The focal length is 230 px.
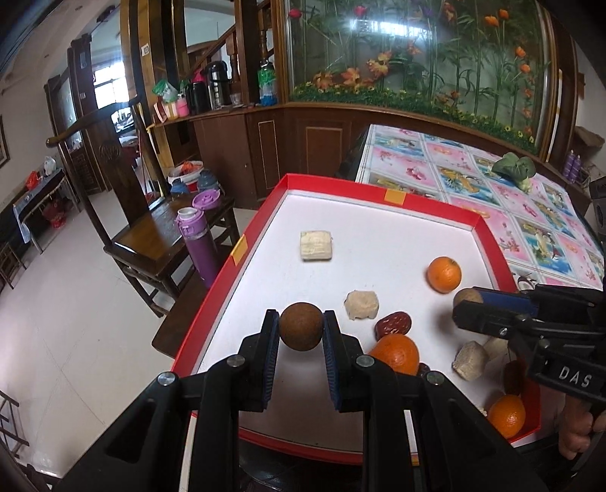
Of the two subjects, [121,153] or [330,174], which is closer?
[121,153]

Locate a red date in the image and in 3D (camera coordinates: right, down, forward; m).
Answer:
(392, 325), at (0.062, 0.047, 0.145)

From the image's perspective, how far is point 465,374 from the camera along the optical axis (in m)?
0.118

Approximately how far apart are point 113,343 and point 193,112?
4.909ft

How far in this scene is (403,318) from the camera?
0.483ft

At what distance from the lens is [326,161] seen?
1408mm

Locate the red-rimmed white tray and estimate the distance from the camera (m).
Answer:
(382, 192), 0.258 m

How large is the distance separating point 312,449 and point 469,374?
4.59 inches

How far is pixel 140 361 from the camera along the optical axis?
0.833 m

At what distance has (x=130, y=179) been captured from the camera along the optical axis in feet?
2.310

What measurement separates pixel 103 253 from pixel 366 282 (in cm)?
205.9

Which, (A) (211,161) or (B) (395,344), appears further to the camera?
(A) (211,161)

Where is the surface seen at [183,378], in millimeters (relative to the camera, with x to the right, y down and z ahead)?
(-44, 46, 71)

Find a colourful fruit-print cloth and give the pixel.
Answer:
[530, 212]

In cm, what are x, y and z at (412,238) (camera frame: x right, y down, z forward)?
(12.1, -1.9, 23.3)

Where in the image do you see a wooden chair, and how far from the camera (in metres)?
(159, 242), 0.684 metres

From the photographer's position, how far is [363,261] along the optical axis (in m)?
0.207

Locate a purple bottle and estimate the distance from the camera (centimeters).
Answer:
(197,249), 45.7 centimeters

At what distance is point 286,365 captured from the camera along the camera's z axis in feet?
0.463

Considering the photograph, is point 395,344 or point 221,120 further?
point 221,120

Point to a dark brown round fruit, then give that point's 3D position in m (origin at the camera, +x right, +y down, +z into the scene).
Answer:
[300, 326], at (0.000, 0.033, 0.106)

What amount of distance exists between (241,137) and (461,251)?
4.570ft

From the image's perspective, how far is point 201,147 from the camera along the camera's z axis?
140.3 cm
